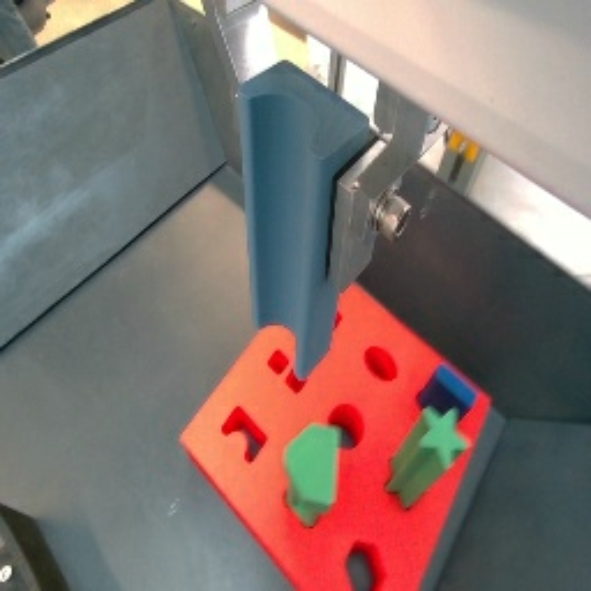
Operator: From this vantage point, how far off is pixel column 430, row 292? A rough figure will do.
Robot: Roughly 17 inches.
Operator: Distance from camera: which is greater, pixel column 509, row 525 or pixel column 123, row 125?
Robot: Pixel column 123, row 125.
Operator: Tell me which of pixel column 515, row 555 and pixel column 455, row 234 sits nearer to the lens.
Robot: Pixel column 515, row 555.
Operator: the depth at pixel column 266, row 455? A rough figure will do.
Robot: Roughly 14 inches.
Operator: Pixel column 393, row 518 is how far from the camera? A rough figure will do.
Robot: Roughly 13 inches.
